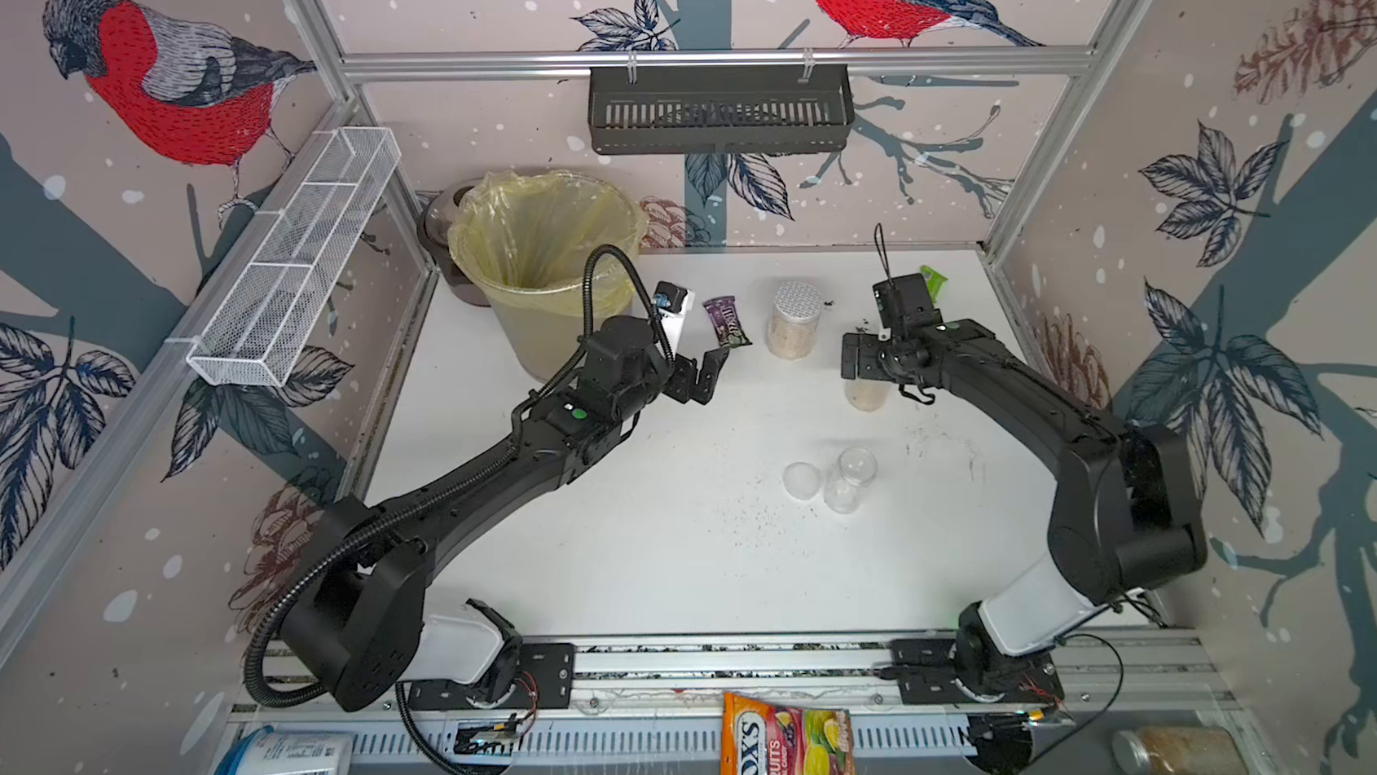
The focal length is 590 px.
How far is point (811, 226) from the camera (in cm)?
123.6
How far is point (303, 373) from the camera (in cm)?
89.1
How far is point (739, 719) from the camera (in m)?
0.700
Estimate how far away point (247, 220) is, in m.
0.771
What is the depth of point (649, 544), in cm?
86.6
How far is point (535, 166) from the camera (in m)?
1.132
